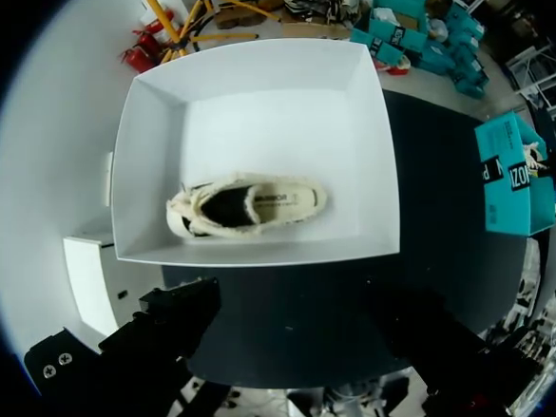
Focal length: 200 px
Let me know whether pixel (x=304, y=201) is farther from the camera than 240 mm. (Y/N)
Y
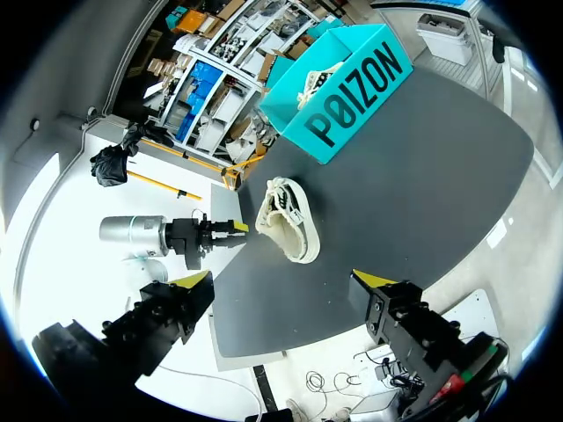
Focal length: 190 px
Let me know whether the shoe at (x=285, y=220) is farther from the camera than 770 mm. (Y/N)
N
